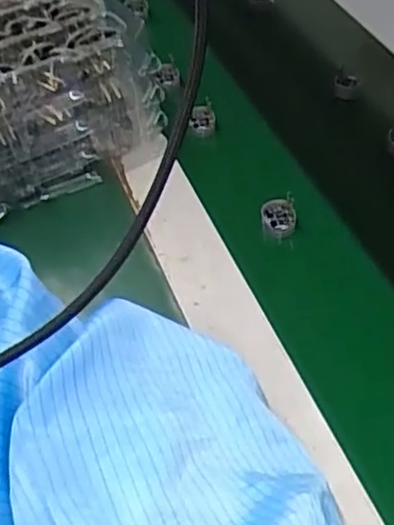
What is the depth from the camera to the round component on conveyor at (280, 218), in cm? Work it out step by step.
Opposite edges: (280, 197), (280, 239)
Real size parallel to the image plane ≈ 3.2 cm
Size in the image = 239 - 197 = 42 px
Focal length ≈ 650 px
Depth = focal length * real size / size in the image = 650 * 3.2 / 42 = 49.5 cm
